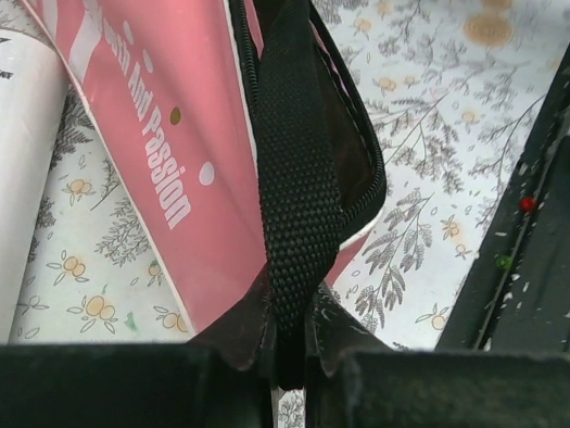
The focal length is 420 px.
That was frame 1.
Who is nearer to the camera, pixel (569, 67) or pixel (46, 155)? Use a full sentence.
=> Checking pixel (569, 67) against pixel (46, 155), the one with less depth is pixel (46, 155).
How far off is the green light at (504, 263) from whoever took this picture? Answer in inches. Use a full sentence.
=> The z-distance from the camera to the green light at (504, 263) is 11 inches.
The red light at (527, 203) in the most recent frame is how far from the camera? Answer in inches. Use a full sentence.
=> The red light at (527, 203) in the most recent frame has a depth from the camera of 11 inches.
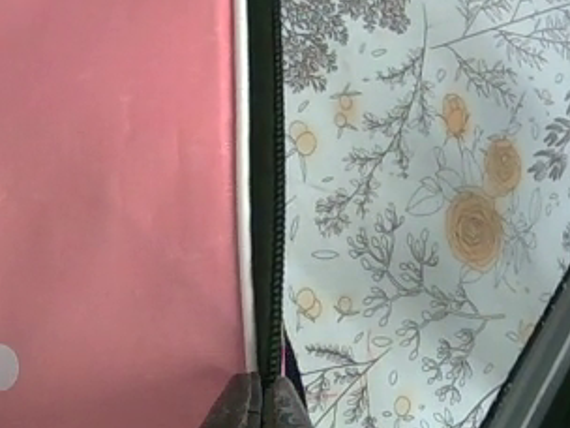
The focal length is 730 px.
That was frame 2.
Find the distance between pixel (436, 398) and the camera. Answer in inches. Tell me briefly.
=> Pixel (436, 398) appears at a camera distance of 13 inches.
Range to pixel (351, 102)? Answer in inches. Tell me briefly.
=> The camera depth at pixel (351, 102) is 13 inches.
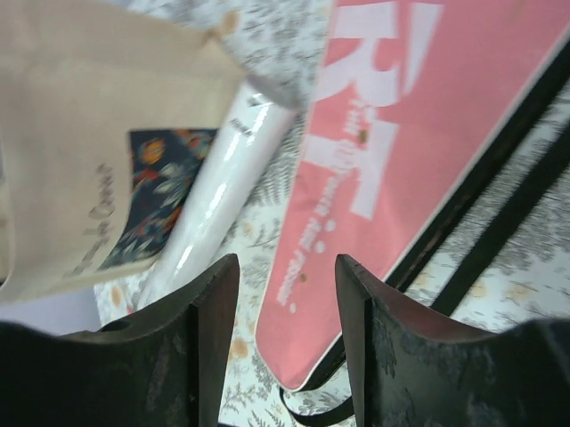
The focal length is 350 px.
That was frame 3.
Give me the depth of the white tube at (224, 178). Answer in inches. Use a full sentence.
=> The z-distance from the camera to the white tube at (224, 178) is 15 inches.
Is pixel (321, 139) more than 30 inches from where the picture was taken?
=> nope
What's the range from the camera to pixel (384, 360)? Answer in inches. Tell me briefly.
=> Pixel (384, 360) appears at a camera distance of 3 inches.
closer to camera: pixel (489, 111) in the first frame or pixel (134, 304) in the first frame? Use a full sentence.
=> Looking at pixel (489, 111) in the first frame and pixel (134, 304) in the first frame, the camera sits closer to pixel (134, 304) in the first frame.
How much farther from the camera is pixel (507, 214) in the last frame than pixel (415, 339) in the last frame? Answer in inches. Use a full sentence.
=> Taking pixel (415, 339) in the last frame as the reference, pixel (507, 214) in the last frame is farther away by 8 inches.
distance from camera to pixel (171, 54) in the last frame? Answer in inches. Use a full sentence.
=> The distance between the lens and pixel (171, 54) in the last frame is 14 inches.
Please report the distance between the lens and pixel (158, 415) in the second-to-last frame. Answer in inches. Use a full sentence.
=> Pixel (158, 415) in the second-to-last frame sits 6 inches from the camera.
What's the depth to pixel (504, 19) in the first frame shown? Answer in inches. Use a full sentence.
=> Seen from the camera, pixel (504, 19) in the first frame shown lies at a depth of 14 inches.
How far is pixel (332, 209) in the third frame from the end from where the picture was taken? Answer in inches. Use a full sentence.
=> The distance from the camera to pixel (332, 209) in the third frame from the end comes out to 4 inches.
